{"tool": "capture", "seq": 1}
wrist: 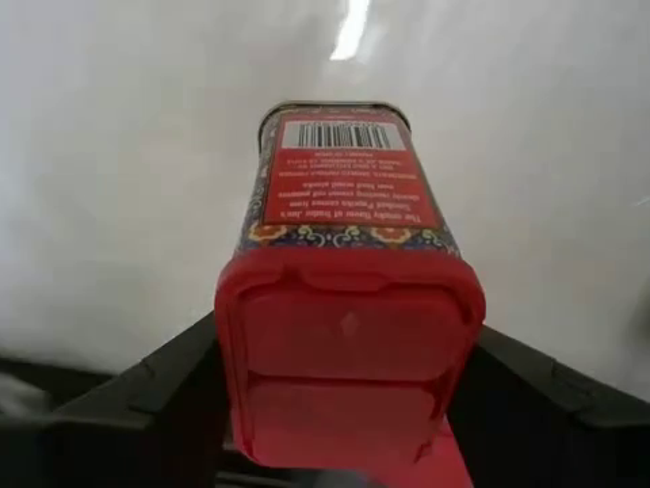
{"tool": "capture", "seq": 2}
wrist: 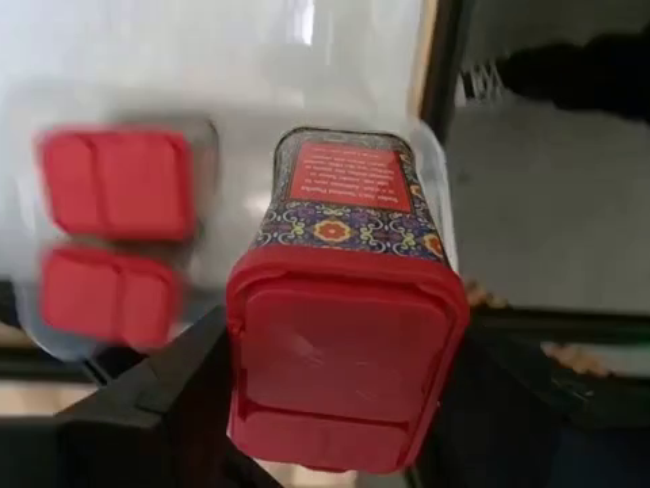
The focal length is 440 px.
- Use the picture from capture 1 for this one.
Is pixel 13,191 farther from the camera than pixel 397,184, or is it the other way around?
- Pixel 13,191.
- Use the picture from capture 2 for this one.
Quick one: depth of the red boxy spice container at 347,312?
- About 85 mm.
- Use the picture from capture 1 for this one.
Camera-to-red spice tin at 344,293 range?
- About 70 mm.
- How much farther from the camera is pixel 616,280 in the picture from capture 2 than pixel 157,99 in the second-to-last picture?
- 116 mm.
